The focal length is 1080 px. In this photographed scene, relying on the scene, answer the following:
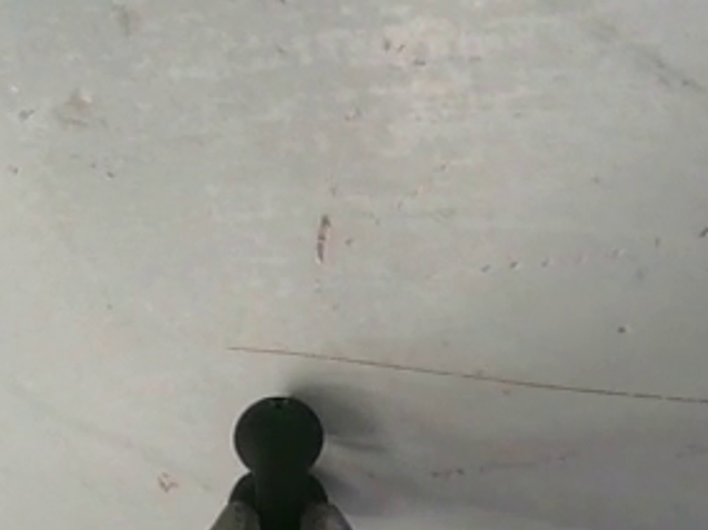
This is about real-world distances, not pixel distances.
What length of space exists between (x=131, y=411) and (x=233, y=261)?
0.040 meters

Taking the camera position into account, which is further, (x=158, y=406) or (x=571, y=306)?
(x=158, y=406)

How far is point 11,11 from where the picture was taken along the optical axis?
14.2 centimetres

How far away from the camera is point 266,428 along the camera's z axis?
0.482ft

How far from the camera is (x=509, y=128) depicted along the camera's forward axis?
0.119 metres

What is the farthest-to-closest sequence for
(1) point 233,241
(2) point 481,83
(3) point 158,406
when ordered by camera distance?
(3) point 158,406
(1) point 233,241
(2) point 481,83

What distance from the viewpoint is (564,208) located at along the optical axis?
12.1 centimetres

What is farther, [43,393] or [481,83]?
[43,393]

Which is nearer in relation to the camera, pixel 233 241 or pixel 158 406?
pixel 233 241

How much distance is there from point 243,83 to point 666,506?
7.3 cm

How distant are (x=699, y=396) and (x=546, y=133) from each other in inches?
1.39

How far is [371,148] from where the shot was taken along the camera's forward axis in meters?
0.128

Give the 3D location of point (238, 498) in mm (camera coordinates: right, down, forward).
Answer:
(-16, 32, 144)

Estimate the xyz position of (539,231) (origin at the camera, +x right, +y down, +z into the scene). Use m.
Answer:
(0.020, -0.003, 0.124)

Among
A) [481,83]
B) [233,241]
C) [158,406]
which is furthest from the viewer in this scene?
[158,406]

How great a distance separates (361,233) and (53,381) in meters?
0.071

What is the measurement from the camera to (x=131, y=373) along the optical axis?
16.8cm

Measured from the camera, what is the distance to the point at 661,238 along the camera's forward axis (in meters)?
0.118

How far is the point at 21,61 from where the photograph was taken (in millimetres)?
145

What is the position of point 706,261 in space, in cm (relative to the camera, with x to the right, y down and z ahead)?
(3.7, 0.0, 11.7)

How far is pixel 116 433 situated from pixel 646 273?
95 millimetres

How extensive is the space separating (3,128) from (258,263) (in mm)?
43

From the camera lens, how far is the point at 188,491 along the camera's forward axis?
6.94 inches
